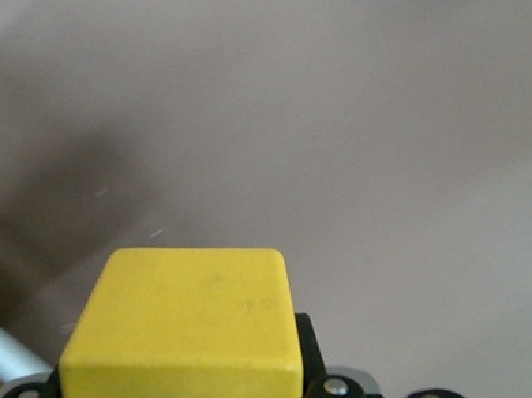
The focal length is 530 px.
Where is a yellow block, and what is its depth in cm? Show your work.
Location: (180, 368)
Edges: (60, 361), (300, 361)
Span in pixels = 300 - 60 = 240 px
Actual span ≈ 4.8 cm
Distance from the camera = focal length * actual span / span in pixels = 530 * 4.8 / 240 = 10.6 cm
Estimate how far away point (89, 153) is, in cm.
39.1
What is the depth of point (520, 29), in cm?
37.6
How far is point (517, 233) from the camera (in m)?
0.448
